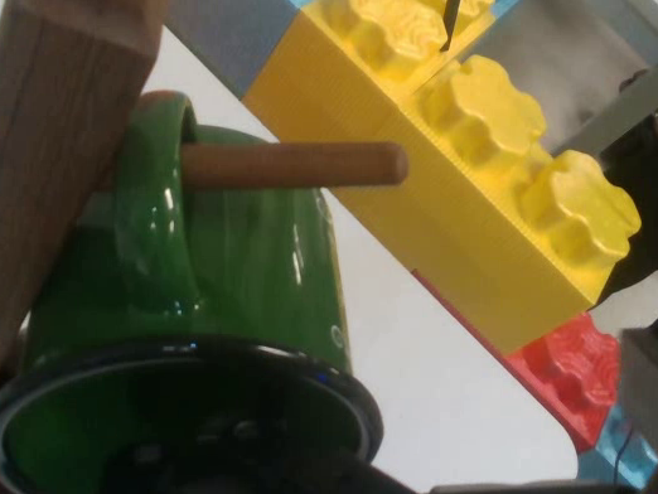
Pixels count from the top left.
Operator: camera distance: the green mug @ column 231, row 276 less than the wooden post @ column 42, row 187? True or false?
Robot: False.
